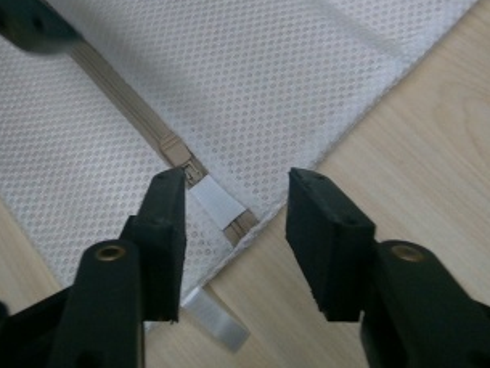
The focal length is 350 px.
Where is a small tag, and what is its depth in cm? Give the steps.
Position in the image: (216, 320)
Edges: (187, 295), (242, 343)
Size in pixels = √((242 - 187)² + (343 - 295)²) = 73 px
Real size ≈ 3.0 cm
Depth = focal length × real size / size in pixels = 350 × 3.0 / 73 = 14.4 cm
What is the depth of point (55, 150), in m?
0.180
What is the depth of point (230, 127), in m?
0.172
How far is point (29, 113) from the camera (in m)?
0.187
